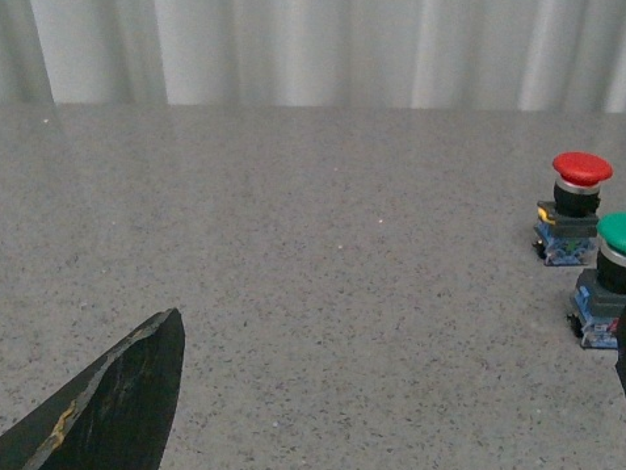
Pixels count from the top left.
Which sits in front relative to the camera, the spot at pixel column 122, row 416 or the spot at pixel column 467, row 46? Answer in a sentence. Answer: Depth-wise, of the spot at pixel column 122, row 416 and the spot at pixel column 467, row 46, the nearer is the spot at pixel column 122, row 416.
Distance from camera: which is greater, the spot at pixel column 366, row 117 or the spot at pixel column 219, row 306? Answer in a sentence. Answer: Of the pair the spot at pixel column 366, row 117 and the spot at pixel column 219, row 306, the one farther out is the spot at pixel column 366, row 117.
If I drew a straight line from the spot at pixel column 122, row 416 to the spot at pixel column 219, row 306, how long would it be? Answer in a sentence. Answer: A string stretched from the spot at pixel column 122, row 416 to the spot at pixel column 219, row 306 would measure 26.9 centimeters.
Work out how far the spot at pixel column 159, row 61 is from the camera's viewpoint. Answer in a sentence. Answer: The spot at pixel column 159, row 61 lies at roughly 68.1 centimeters from the camera.
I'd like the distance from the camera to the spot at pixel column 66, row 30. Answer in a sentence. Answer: In this image, the depth of the spot at pixel column 66, row 30 is roughly 66.0 centimeters.
